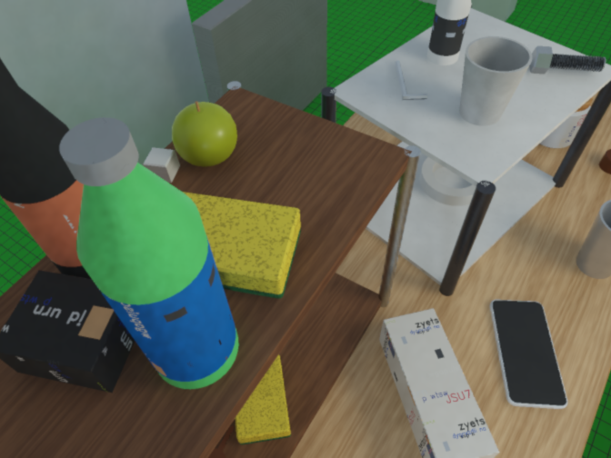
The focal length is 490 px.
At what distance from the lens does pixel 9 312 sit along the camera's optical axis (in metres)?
0.398

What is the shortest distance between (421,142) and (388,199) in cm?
24.4

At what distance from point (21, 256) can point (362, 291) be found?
1572mm

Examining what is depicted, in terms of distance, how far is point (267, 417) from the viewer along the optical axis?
0.599 m

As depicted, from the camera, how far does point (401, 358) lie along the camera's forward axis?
0.624m

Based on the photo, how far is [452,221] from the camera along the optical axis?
0.825m

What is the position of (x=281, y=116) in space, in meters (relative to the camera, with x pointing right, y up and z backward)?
(-0.026, 0.123, -0.538)

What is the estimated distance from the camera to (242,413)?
0.602 m

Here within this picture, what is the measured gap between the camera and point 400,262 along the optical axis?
787mm

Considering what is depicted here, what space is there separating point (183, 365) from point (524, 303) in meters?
0.569

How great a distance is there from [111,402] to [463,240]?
0.462 m

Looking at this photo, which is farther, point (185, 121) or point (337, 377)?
point (337, 377)

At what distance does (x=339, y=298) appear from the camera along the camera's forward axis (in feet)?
2.395

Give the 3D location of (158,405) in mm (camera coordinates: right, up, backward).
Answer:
(-105, -127, -348)

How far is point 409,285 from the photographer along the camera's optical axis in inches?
29.94

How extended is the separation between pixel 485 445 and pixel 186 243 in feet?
1.544

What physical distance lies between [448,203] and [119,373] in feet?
2.074

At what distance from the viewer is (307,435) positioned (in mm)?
629

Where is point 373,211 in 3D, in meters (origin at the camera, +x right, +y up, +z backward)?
(0.063, 0.017, -0.461)
